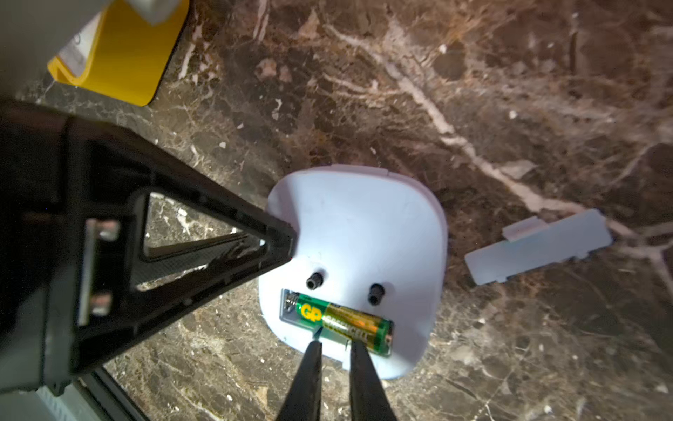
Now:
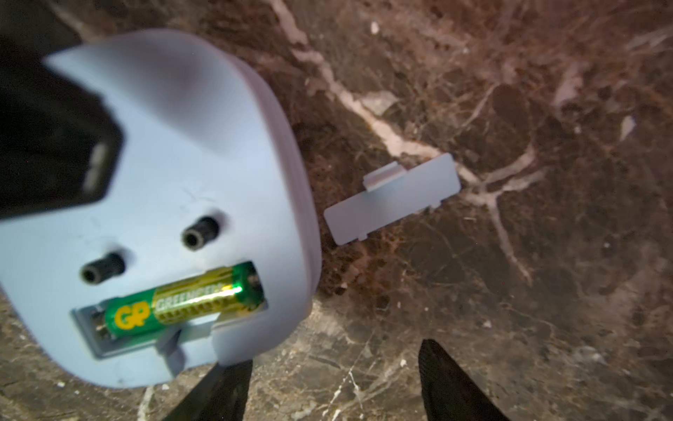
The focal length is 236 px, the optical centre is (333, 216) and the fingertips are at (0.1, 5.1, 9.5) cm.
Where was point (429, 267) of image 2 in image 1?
[577, 314]
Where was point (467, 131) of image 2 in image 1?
[617, 188]
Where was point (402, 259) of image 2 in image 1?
[544, 303]
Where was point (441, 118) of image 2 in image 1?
[584, 178]
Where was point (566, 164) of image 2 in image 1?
out of view
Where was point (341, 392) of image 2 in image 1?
out of view
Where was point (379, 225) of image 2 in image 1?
[519, 271]
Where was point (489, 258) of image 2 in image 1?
[657, 314]
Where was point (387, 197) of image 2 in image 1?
[527, 247]
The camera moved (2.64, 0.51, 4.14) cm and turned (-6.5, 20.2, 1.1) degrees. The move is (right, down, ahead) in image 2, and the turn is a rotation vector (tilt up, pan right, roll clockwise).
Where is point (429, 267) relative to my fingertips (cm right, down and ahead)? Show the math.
Match in image 1: (577, 314)
Lens distortion: small, but non-square pixels can throw off triangulation
Estimated depth ~ 10.9 cm
Right of the camera ~ 4.4 cm
Down from the camera ~ 2.2 cm
From the fingertips = (right, down, depth) - fingertips = (4.4, 2.2, 10.9) - (0.1, 5.1, 9.5) = (4.3, -2.9, 1.4) cm
If I closed now, would that point be between the fingertips? no
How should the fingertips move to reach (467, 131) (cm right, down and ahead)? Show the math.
Match in image 1: (617, 188)
Lens distortion: small, but non-square pixels can throw off triangulation
Estimated depth ~ 9.7 cm
Right of the camera ~ 5.5 cm
Down from the camera ~ -3.2 cm
From the fingertips = (right, down, depth) - fingertips = (5.5, -3.2, 9.7) - (0.1, 5.1, 9.5) = (5.4, -8.3, 0.2) cm
If I closed now, would that point be between the fingertips? no
